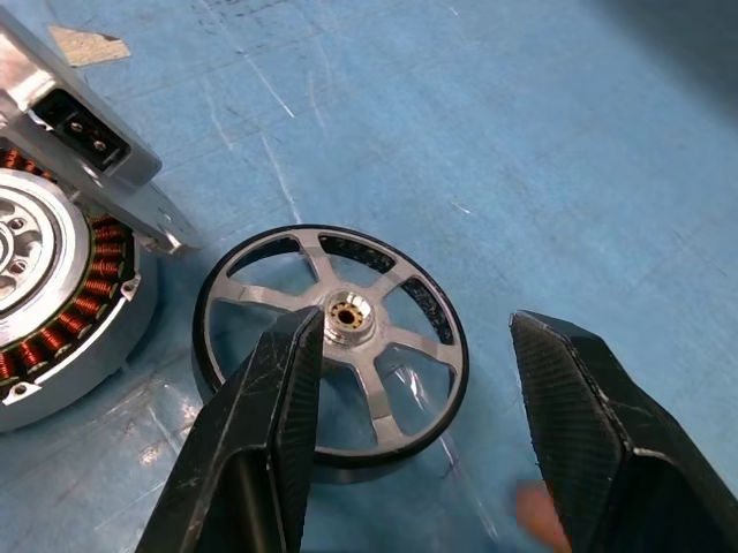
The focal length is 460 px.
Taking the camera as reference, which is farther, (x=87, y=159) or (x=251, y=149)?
(x=251, y=149)

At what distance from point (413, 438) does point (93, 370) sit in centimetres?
8.9

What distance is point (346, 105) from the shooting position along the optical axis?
0.211 m

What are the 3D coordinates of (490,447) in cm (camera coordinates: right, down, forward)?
(4.1, 5.6, 14.9)

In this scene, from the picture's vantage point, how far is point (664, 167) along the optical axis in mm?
230

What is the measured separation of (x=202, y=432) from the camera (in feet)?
0.213

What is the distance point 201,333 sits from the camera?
4.73 inches

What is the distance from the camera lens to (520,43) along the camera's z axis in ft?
0.835

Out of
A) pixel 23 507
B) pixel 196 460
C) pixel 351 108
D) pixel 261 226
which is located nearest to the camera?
pixel 196 460

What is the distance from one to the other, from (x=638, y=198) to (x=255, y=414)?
0.218 meters

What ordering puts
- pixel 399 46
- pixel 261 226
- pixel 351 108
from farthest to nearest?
pixel 399 46 > pixel 351 108 > pixel 261 226

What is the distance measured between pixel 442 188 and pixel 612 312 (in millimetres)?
87

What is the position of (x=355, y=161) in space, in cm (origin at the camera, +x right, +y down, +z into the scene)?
(-0.3, -5.0, 19.8)

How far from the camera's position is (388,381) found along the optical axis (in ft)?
0.498

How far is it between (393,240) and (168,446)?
106 mm

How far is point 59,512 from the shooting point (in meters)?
0.119

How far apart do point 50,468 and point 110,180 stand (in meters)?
0.086

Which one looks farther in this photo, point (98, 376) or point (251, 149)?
point (251, 149)

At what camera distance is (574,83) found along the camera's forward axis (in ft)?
0.810

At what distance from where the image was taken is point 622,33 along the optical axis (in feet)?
0.902

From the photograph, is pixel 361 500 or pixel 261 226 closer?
pixel 361 500

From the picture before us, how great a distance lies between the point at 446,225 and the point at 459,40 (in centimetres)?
12.2

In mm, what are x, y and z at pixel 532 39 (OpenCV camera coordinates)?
(96, -136, 258)
